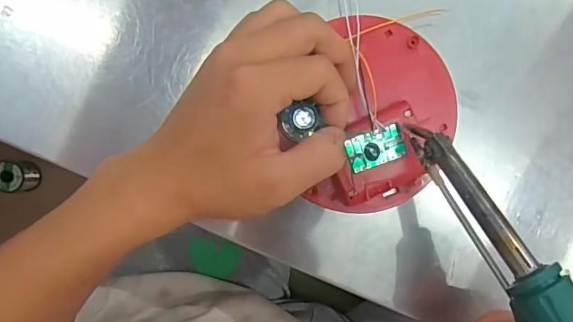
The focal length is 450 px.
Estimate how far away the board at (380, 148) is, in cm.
27.3
